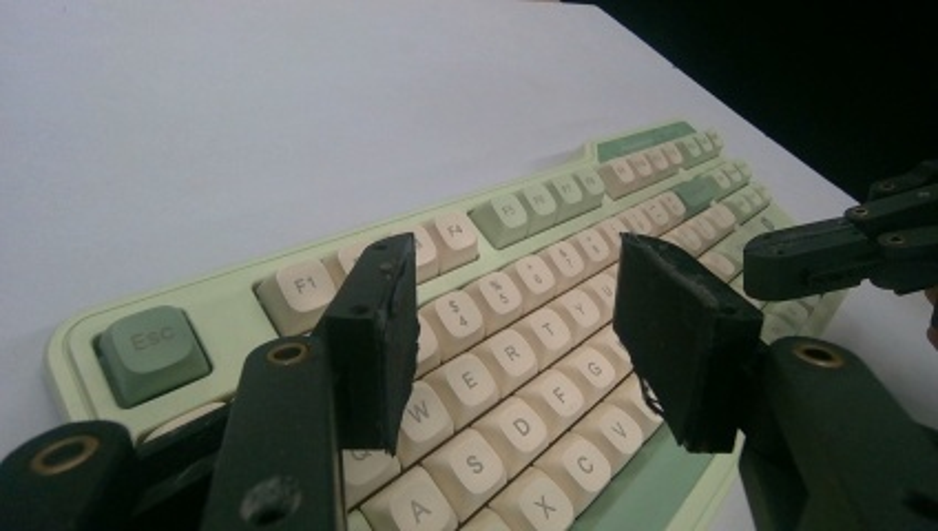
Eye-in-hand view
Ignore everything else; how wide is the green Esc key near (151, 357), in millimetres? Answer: 21 millimetres
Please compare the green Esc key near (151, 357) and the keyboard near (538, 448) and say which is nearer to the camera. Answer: the green Esc key
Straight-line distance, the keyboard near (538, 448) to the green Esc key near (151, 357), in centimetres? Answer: 10.0 centimetres
